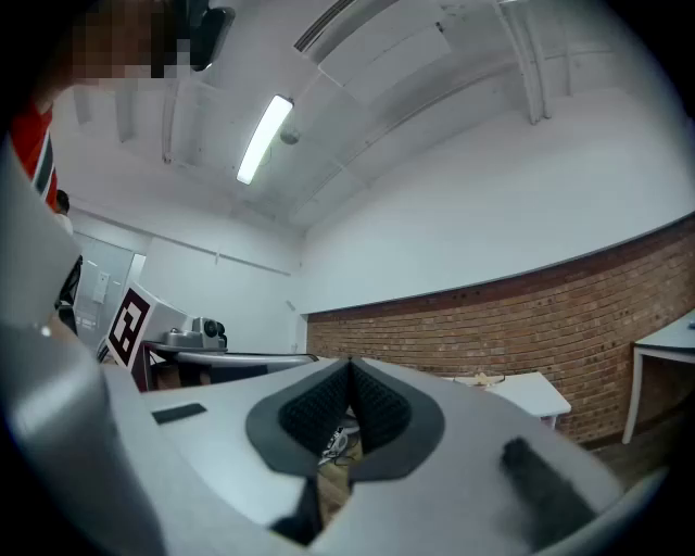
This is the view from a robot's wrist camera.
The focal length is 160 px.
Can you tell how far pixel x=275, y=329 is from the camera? ~251.0 centimetres
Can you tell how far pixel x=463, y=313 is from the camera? ~117.7 centimetres
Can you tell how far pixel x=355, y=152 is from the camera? ~179.4 centimetres
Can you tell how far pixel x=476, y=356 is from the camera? ~101.1 centimetres
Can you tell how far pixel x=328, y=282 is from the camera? ~234.9 centimetres
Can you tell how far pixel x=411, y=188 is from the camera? ~166.0 centimetres
